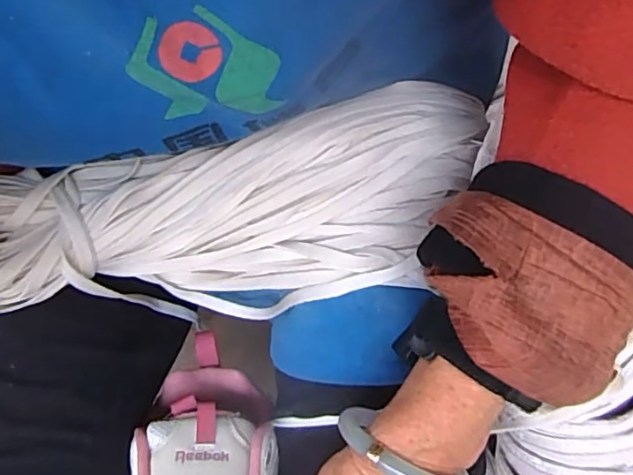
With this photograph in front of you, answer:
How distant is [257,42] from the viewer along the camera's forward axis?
0.221 meters

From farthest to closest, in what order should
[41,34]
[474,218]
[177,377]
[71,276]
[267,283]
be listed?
[177,377] > [267,283] > [71,276] > [474,218] > [41,34]

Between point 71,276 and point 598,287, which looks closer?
point 598,287

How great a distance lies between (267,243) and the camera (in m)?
0.329

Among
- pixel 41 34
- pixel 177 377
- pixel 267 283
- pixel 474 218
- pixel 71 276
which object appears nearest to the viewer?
pixel 41 34

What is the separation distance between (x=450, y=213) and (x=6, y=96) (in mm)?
197

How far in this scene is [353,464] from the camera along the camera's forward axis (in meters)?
0.263

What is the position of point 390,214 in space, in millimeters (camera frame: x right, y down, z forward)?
(42, -13, 329)

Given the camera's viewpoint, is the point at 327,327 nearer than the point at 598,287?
No

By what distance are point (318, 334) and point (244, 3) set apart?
19.6 cm

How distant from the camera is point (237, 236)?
0.330 metres

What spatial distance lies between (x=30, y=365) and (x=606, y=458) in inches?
16.18

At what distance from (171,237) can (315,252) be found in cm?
8.5

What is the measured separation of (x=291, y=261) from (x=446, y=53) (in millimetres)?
166

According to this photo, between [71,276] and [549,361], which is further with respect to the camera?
[71,276]

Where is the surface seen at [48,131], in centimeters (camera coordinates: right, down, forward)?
(-12.2, -4.8, 25.2)

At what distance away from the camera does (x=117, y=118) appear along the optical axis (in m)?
0.259

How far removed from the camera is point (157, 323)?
393 millimetres

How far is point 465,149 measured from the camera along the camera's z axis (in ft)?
1.137

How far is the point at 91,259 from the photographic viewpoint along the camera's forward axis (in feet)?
1.049

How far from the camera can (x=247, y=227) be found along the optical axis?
0.326m

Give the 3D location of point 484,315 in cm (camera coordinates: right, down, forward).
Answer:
(6.4, 3.0, 22.3)

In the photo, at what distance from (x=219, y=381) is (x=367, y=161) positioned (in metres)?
0.191
